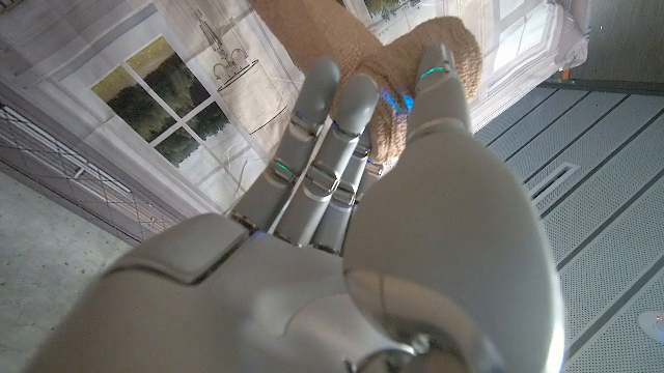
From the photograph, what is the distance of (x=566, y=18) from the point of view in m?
0.71

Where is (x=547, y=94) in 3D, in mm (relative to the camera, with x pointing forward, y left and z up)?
(1892, -1732, 758)

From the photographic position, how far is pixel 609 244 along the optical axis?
106.8cm

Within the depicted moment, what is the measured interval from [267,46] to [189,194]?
0.39 metres

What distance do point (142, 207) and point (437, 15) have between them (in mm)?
821

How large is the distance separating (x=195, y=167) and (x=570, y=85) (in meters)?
2.67

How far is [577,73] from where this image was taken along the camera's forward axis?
180.9cm

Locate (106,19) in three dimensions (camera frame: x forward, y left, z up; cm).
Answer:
(40.2, 39.9, 28.2)

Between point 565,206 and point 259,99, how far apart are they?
1.62m

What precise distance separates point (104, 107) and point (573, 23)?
1.29 meters

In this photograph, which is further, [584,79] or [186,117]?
[584,79]

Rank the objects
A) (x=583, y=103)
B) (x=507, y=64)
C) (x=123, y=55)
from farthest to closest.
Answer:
1. (x=583, y=103)
2. (x=507, y=64)
3. (x=123, y=55)

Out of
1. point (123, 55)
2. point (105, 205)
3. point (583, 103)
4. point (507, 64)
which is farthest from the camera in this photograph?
point (583, 103)

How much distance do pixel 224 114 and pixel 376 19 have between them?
1.297ft

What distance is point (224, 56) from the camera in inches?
18.92

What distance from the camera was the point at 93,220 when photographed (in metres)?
0.51

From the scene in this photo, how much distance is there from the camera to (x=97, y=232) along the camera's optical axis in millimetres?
640

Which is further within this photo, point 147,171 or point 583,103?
point 583,103

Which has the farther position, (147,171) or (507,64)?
(507,64)

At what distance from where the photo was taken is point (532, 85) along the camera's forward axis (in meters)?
0.83

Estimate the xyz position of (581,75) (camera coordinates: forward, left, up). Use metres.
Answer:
(1.795, -1.909, 0.860)

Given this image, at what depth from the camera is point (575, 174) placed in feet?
4.44

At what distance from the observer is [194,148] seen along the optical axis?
549 millimetres
